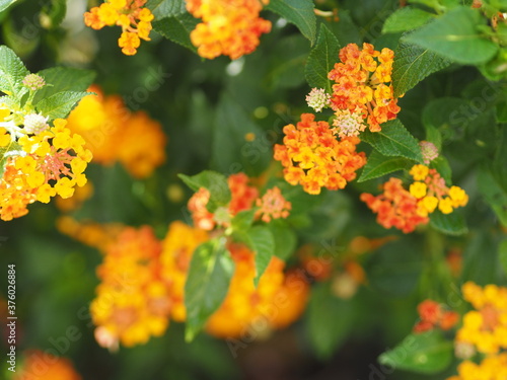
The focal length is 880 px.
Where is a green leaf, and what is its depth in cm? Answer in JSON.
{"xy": [206, 284], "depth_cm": 33.7}
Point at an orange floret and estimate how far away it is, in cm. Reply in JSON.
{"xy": [317, 156], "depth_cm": 29.1}
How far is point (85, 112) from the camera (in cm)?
41.7
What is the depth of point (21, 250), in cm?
44.5
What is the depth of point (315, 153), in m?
0.292
